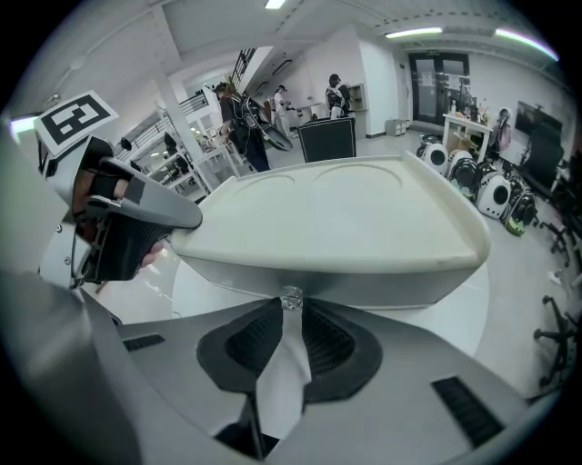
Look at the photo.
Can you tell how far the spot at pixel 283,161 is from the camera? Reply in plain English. That's 106.7 in.
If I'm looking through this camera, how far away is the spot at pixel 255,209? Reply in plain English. I'd say 4.7 in.
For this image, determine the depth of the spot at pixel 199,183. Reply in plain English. Roughly 83.0 in.
